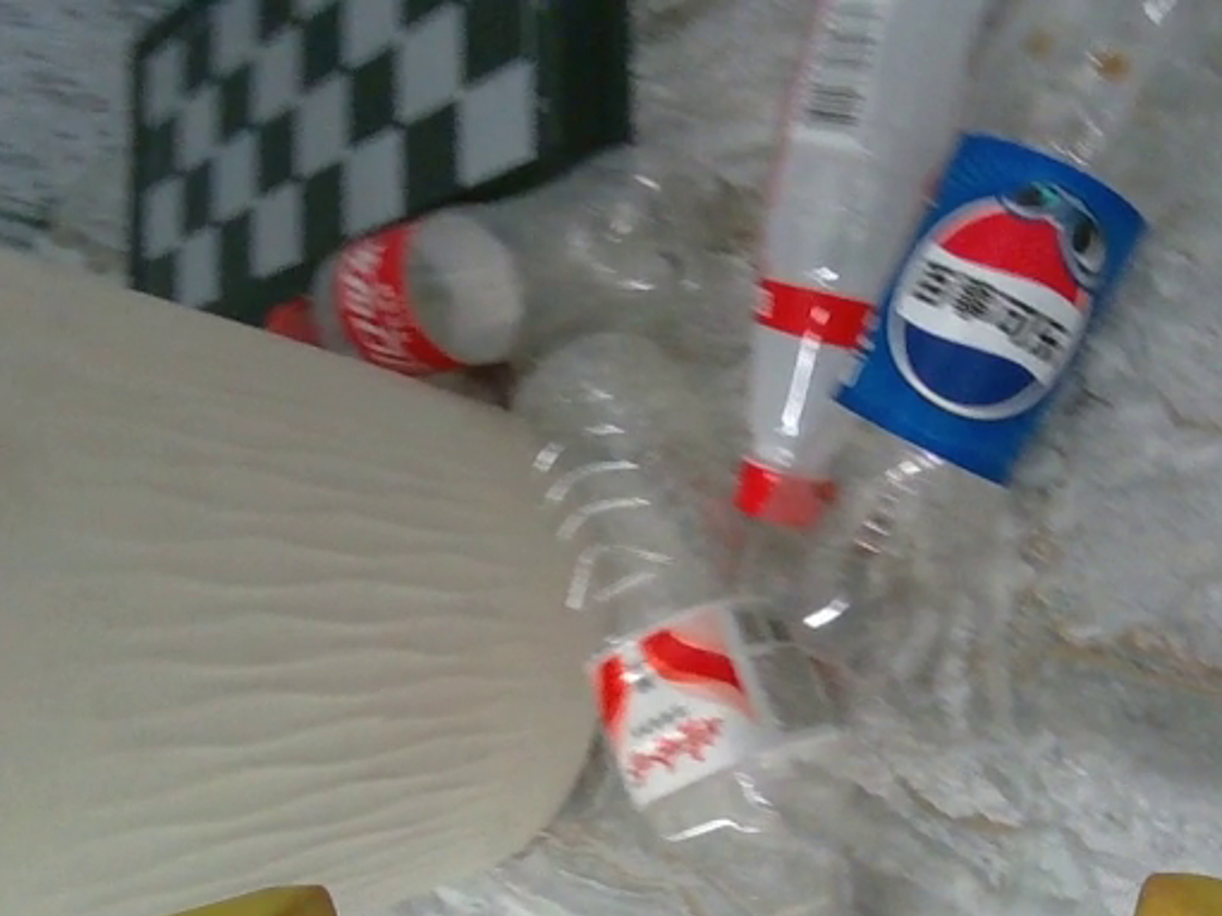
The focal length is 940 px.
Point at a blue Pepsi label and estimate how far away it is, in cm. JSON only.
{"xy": [1003, 285], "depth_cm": 23.4}
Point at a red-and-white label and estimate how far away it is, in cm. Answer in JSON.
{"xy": [711, 692], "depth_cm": 27.7}
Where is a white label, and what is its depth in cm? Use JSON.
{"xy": [850, 34], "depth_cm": 25.8}
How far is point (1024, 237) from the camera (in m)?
0.231
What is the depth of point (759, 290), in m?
0.291
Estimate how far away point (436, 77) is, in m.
0.390
